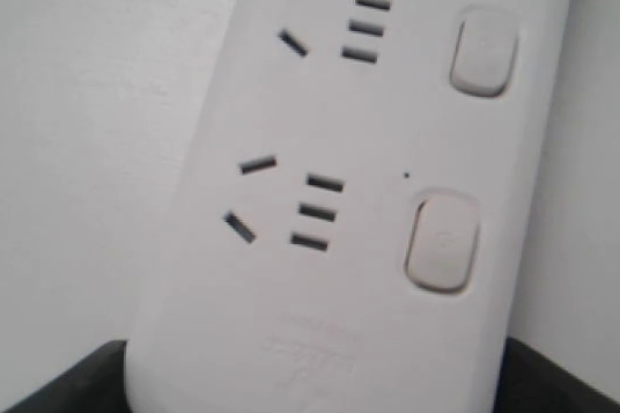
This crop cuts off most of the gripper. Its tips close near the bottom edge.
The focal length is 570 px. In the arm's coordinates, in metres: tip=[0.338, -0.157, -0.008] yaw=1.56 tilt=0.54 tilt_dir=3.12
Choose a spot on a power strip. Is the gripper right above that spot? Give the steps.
Power strip: pixel (344, 290)
Spot straight below the gripper: (314, 403)
Error right in the image ~ 0.005 m
Error up in the image ~ 0.022 m
Image right, in the arm's axes = (cos(yaw), sin(yaw)) = (cos(1.56), sin(1.56)) = (0.011, 1.000)
Image up, in the arm's axes = (-sin(yaw), cos(yaw)) = (-1.000, 0.011)
Move = error right * image right + error up * image up = 0.005 * (0.011, 1.000) + 0.022 * (-1.000, 0.011) = (-0.022, 0.005) m
New position = tip + move = (0.338, -0.157) + (-0.022, 0.005) = (0.316, -0.152) m
Length of the move = sqrt((-0.022)**2 + 0.005**2) = 0.023 m
Lined up (within 0.02 m)? 0.023 >= 0.02, so no
